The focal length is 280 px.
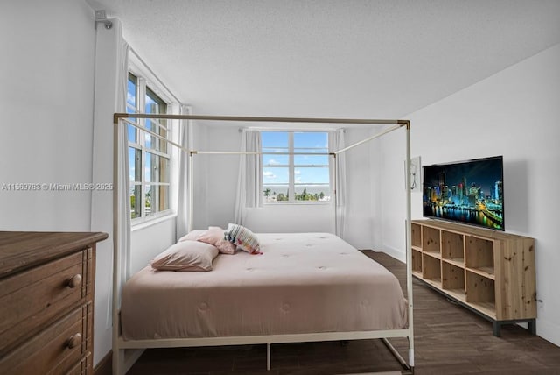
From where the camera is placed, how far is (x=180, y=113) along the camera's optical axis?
12.4ft

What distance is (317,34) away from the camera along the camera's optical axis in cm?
217

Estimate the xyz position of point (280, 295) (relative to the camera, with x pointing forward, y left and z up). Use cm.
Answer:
(196, 0, -77)

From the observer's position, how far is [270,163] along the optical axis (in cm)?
545

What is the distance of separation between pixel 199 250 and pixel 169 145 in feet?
6.34

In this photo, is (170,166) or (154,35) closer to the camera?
(154,35)

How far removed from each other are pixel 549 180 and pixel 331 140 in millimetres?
3472

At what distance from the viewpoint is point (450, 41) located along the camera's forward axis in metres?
2.28

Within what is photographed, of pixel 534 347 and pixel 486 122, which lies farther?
pixel 486 122

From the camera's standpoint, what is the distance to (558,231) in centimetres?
235

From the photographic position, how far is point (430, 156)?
13.1 ft

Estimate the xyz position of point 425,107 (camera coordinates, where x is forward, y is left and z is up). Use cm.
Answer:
(413, -218, 120)

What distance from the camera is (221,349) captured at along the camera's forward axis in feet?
7.49

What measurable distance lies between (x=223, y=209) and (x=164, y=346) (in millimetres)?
3451

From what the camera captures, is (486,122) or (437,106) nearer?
(486,122)

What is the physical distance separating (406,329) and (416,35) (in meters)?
2.25

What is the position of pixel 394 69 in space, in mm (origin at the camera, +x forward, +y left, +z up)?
(2830, -1169, 1205)

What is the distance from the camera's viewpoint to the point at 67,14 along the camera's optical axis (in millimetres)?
1692

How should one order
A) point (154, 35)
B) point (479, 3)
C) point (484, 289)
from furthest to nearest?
point (484, 289) > point (154, 35) > point (479, 3)

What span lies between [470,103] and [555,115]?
0.98 meters

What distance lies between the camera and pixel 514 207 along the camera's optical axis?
271 centimetres

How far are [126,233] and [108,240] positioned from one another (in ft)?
0.65

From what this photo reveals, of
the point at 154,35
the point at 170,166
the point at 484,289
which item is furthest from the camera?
the point at 170,166
